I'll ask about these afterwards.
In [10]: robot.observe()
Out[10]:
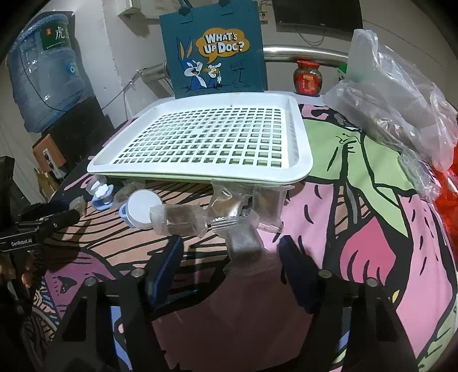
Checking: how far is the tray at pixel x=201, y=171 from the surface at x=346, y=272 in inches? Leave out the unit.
5.9
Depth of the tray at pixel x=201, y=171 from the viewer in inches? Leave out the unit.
6.0
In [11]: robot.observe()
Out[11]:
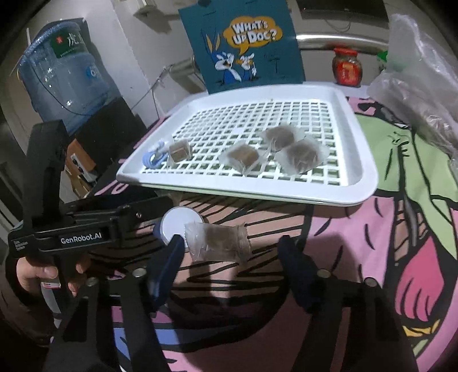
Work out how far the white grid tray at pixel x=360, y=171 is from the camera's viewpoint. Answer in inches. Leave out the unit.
4.4
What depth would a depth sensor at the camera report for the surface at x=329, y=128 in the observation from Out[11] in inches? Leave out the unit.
7.5
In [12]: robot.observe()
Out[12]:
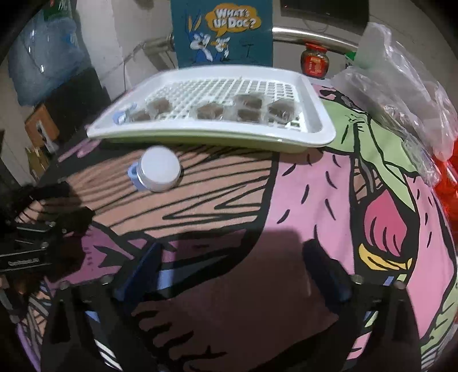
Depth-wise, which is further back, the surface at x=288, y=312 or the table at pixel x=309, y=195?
table at pixel x=309, y=195
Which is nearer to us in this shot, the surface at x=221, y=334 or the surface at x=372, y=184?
surface at x=221, y=334
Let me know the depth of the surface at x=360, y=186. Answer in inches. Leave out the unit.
5.4
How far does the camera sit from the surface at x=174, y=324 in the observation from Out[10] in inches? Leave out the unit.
3.9
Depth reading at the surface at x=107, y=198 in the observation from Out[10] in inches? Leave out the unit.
7.3
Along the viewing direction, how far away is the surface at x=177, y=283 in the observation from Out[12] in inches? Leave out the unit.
4.0
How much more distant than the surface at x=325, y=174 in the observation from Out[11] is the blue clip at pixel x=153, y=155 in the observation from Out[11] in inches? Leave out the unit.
3.8
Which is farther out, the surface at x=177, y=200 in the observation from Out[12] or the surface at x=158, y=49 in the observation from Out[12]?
surface at x=158, y=49 in the observation from Out[12]
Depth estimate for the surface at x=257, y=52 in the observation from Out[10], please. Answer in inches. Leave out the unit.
12.7
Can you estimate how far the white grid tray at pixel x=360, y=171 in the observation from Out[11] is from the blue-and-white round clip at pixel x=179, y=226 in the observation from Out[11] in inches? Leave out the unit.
6.1
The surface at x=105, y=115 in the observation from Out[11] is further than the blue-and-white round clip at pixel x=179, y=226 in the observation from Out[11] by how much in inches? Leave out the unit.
9.8
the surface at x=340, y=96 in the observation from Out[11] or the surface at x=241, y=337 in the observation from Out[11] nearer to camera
surface at x=241, y=337 in the observation from Out[11]
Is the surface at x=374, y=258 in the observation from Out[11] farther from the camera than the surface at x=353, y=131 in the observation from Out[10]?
no
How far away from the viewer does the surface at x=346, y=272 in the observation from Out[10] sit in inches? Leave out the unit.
4.2
